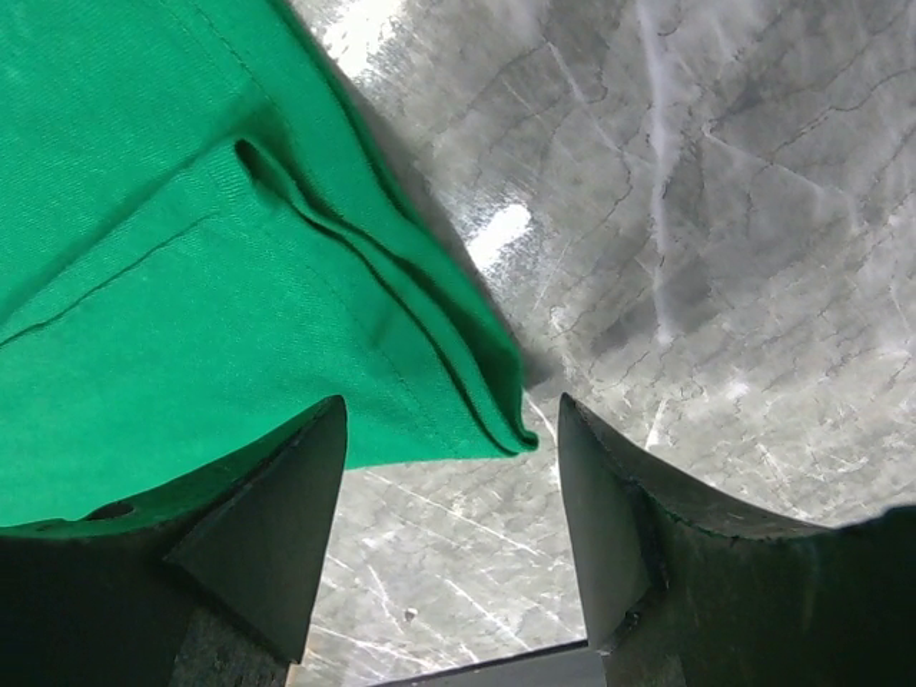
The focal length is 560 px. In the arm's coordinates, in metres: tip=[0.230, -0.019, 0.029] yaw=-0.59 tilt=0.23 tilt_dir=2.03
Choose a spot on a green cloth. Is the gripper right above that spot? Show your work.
Green cloth: pixel (221, 265)
Going straight down, the gripper lands at: (461, 371)
Error right in the image ≈ -0.066 m
Error up in the image ≈ 0.028 m
Image right, in the arm's axes = (cos(yaw), sin(yaw)) = (cos(-0.59), sin(-0.59)) = (0.831, -0.556)
Image up, in the arm's axes = (-sin(yaw), cos(yaw)) = (0.556, 0.831)
Move = error right × image right + error up × image up = -0.066 × (0.831, -0.556) + 0.028 × (0.556, 0.831) = (-0.039, 0.060) m
Goal = tip + move = (0.230, -0.019) + (-0.039, 0.060) = (0.191, 0.041) m
Distance to move = √((-0.039)² + 0.060²) = 0.072 m
Lined up (within 0.02 m)? 0.072 ≥ 0.02, so no
